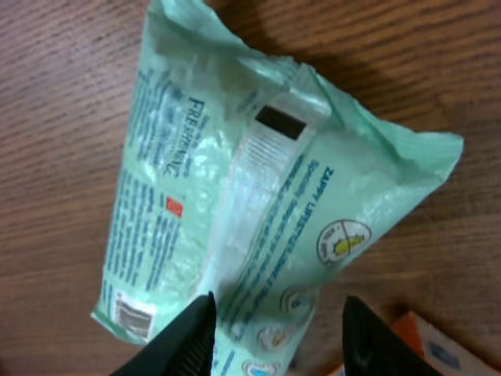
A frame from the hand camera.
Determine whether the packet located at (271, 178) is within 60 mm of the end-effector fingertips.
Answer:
yes
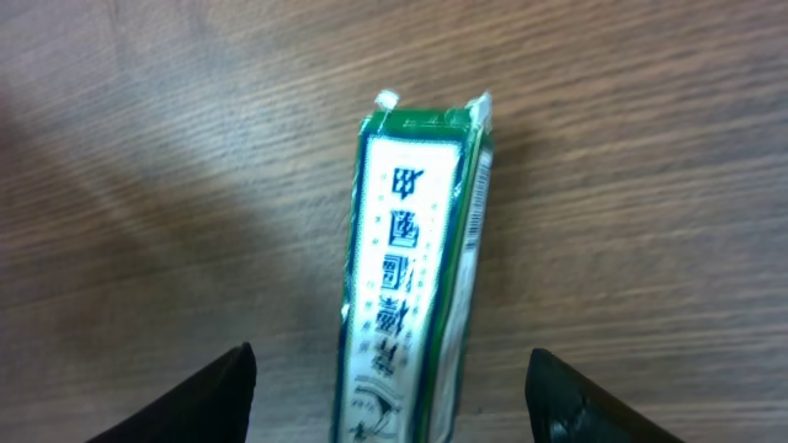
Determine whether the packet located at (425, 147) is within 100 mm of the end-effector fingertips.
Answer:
yes
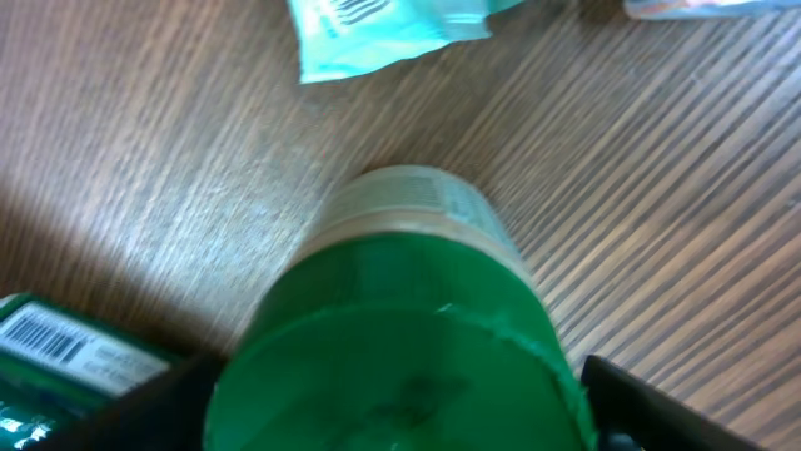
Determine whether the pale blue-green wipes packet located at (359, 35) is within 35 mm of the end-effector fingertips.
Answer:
no
